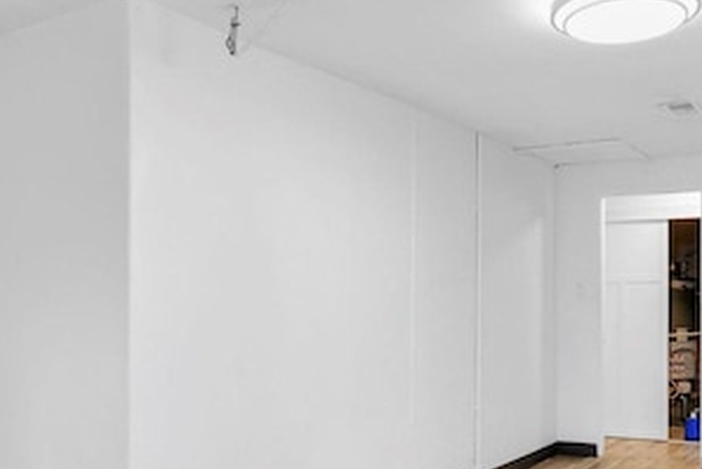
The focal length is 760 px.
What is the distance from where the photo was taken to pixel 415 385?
15.3 ft

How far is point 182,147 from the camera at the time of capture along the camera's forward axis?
3.38 metres

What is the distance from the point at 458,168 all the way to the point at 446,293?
878mm

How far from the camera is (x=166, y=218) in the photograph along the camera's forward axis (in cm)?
327

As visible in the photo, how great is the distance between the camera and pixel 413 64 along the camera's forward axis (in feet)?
13.1

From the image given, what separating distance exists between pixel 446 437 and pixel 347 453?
42.7 inches

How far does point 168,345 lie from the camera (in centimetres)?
323

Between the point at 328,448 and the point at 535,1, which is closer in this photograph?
the point at 535,1

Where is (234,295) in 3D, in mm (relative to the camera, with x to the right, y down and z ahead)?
(-509, 286, 3530)

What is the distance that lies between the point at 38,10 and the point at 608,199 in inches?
187

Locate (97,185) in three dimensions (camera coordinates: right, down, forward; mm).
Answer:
(-992, -181, 3276)

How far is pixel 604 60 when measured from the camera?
12.6ft

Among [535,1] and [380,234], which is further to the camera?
[380,234]

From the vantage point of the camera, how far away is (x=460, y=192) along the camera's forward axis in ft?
17.2

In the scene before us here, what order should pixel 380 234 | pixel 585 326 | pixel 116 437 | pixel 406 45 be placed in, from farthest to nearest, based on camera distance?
pixel 585 326, pixel 380 234, pixel 406 45, pixel 116 437

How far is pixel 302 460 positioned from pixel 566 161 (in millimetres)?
3860

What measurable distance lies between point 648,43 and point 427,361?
7.54ft

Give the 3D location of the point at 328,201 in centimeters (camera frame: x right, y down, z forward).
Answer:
(-10, -16, 411)

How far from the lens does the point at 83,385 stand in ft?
10.6

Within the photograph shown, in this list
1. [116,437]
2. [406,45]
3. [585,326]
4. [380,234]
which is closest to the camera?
[116,437]

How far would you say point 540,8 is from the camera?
3177 mm

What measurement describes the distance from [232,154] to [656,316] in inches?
202

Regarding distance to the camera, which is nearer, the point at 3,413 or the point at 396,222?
the point at 3,413
